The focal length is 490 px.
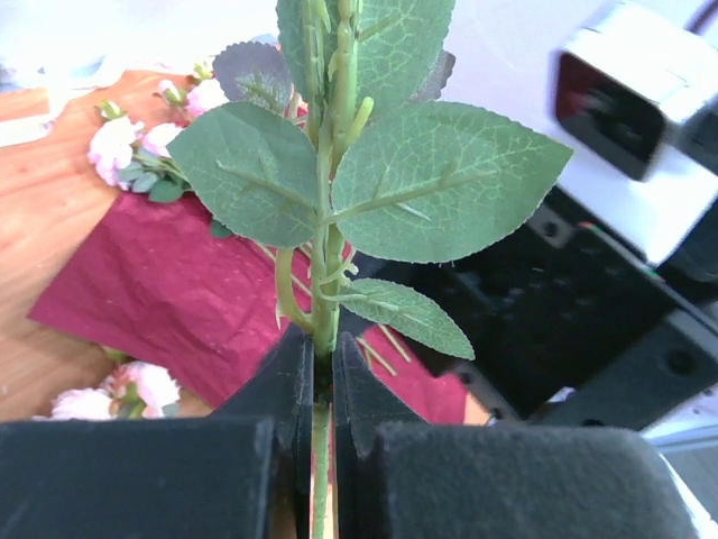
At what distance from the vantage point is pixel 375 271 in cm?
19.1

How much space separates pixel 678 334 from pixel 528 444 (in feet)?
0.446

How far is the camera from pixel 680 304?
0.153m

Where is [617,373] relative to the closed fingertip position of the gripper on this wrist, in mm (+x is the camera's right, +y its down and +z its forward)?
(91, 12, 6)

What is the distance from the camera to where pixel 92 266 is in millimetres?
472

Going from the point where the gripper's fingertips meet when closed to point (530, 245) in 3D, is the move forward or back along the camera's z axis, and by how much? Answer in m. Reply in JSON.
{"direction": "forward", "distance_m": 0.033}

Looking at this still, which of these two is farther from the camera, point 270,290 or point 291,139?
point 270,290

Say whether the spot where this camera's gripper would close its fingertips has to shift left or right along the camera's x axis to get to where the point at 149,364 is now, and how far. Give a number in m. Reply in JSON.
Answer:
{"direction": "left", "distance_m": 0.183}

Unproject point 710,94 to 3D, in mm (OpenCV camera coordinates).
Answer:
(97, -48, 140)

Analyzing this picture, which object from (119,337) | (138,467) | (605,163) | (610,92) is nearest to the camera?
(138,467)

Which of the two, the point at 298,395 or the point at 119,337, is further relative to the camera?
the point at 119,337

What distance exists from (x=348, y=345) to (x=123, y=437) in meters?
0.092

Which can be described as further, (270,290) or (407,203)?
(270,290)

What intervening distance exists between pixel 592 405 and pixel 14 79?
63.2 cm

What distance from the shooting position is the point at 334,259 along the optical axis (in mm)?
112

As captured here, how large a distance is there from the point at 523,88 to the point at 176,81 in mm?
528

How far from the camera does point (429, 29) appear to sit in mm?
105

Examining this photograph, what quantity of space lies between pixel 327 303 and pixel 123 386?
0.378 m

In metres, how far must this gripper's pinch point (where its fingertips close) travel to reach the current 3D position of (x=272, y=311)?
0.460

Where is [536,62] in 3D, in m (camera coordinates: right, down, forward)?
(0.269, -0.315, 0.755)

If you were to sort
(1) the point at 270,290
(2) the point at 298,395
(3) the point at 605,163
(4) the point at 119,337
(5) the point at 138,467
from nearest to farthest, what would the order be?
(5) the point at 138,467, (2) the point at 298,395, (3) the point at 605,163, (4) the point at 119,337, (1) the point at 270,290

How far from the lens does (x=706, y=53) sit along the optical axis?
0.139m

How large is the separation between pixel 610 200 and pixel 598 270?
2.8cm

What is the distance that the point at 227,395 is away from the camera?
50.8 centimetres

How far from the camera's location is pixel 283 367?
10.3 centimetres

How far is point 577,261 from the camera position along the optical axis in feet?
0.562

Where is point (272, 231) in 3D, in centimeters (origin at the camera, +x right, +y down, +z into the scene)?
(-2.0, -0.8, 10.8)
